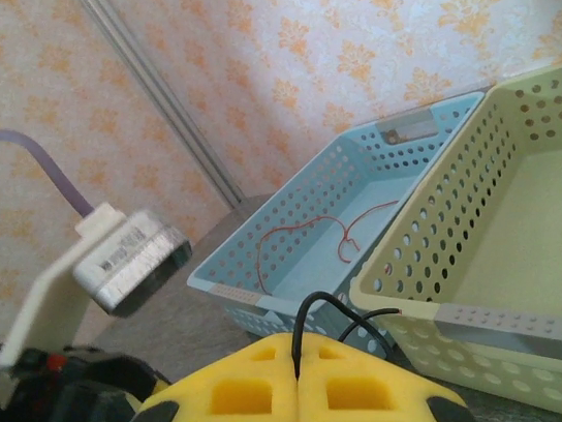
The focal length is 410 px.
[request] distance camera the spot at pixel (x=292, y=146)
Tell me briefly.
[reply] The spot at pixel (x=292, y=146) has a depth from the camera of 65.9 centimetres.
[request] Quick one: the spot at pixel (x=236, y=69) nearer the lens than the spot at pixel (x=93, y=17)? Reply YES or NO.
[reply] YES
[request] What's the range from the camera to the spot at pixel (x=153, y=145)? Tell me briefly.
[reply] The spot at pixel (x=153, y=145) sits 78.4 centimetres from the camera.
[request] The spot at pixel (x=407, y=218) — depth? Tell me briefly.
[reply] The spot at pixel (x=407, y=218) sits 28.4 centimetres from the camera.
